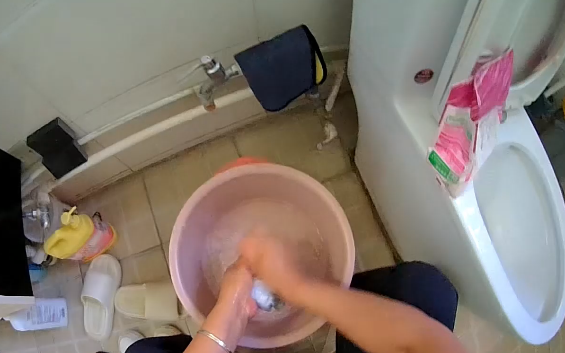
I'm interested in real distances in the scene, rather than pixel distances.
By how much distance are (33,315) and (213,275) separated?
0.549 meters

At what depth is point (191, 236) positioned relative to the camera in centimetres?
50.5

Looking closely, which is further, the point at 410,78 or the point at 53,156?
the point at 53,156

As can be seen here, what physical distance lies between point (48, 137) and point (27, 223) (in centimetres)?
32.3

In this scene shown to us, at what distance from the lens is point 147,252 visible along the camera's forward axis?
0.733 meters

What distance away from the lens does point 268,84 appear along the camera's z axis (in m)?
0.491

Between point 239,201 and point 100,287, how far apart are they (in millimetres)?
473

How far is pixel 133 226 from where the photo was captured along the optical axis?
0.760 metres

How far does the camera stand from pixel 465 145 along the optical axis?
326 mm

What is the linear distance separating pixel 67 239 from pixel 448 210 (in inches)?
31.49

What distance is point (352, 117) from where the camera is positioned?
0.841m

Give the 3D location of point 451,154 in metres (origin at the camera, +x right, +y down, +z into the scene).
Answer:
(0.242, -0.039, 0.362)

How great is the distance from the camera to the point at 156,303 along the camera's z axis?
0.638 metres

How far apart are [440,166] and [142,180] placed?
2.604ft

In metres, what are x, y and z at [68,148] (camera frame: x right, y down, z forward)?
(-0.482, -0.082, 0.533)

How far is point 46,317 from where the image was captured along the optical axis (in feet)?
1.763

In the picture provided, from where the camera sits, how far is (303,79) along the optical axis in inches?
20.15

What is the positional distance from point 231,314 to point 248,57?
0.393 metres

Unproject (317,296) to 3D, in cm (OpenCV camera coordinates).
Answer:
(5.1, 15.8, 36.8)
